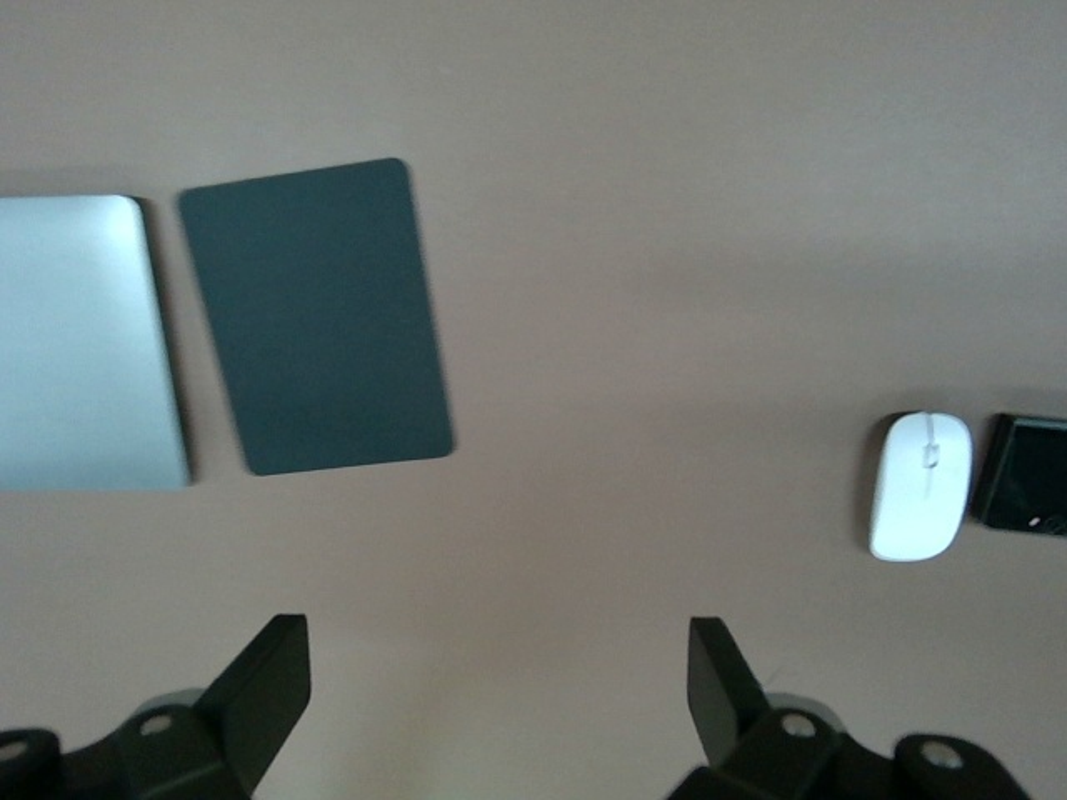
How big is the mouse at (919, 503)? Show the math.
Physical size: about 10.9 cm
Edge pixels: (911, 561), (933, 414)
Apparent size = sqrt((933 - 911)^2 + (561 - 414)^2) = 149 px
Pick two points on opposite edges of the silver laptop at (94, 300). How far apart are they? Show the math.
Physical size: about 21.4 cm
Edge pixels: (94, 197), (94, 489)
Apparent size = 489 - 197 = 292 px
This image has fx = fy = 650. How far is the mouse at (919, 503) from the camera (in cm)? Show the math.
Distance from the camera = focal length * physical size / apparent size = 650 * 10.9 / 149 = 47.6 cm
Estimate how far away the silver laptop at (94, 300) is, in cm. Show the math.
Distance from the camera = focal length * physical size / apparent size = 650 * 21.4 / 292 = 47.6 cm
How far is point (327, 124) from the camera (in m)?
0.418
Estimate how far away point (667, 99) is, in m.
0.406
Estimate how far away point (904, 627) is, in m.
0.499
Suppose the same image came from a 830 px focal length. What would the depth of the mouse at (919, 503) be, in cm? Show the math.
Distance from the camera = focal length * physical size / apparent size = 830 * 10.9 / 149 = 60.7 cm
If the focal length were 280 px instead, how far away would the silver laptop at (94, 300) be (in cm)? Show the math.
Distance from the camera = focal length * physical size / apparent size = 280 * 21.4 / 292 = 20.5 cm
